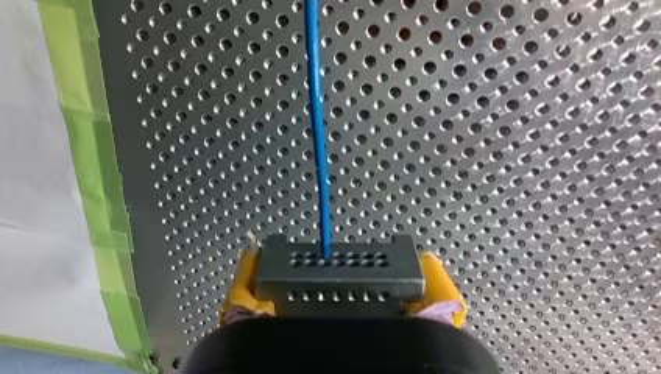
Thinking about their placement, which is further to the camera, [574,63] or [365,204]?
[365,204]

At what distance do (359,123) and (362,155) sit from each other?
0.087 feet

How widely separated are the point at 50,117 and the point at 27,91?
0.025 metres

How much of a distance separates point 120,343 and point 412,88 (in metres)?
0.465

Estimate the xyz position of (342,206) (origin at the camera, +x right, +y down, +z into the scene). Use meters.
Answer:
(0.008, 0.005, 0.395)

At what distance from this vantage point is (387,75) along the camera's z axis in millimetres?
323

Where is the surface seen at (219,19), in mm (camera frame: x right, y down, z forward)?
(-76, -121, 316)

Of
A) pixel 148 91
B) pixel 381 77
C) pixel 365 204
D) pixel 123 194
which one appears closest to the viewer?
pixel 381 77

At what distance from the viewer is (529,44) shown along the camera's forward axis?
299 millimetres

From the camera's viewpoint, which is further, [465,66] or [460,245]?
[460,245]

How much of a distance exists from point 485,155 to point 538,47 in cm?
8.2

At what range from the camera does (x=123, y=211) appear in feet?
1.422

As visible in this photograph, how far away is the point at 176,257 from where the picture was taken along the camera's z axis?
0.461 meters

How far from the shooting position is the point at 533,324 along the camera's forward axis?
448 millimetres

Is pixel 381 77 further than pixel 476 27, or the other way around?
pixel 381 77

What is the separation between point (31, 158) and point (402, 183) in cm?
32.6

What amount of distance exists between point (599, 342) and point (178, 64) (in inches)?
17.59

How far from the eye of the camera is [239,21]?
0.315 m

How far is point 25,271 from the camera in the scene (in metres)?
0.518

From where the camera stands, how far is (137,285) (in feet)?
1.624

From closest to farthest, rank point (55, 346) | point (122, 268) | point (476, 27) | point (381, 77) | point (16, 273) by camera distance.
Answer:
point (476, 27), point (381, 77), point (122, 268), point (16, 273), point (55, 346)

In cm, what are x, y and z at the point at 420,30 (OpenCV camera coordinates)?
(5.6, -10.9, 30.2)

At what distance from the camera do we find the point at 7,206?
46.4 cm
